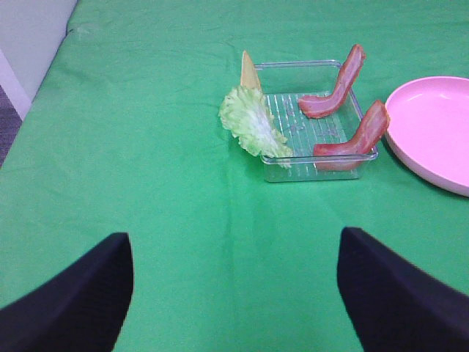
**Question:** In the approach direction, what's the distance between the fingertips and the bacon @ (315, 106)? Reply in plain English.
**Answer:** The along-axis distance from the fingertips to the bacon @ (315, 106) works out to 42 centimetres.

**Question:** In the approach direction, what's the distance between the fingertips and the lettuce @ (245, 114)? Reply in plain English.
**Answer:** The along-axis distance from the fingertips to the lettuce @ (245, 114) works out to 33 centimetres.

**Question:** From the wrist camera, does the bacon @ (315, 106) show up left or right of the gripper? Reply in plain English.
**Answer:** Relative to the end effector, the bacon @ (315, 106) falls on the right.

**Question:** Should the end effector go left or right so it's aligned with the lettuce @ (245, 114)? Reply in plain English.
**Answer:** The lateral correction needed for the lettuce @ (245, 114) is to the right.

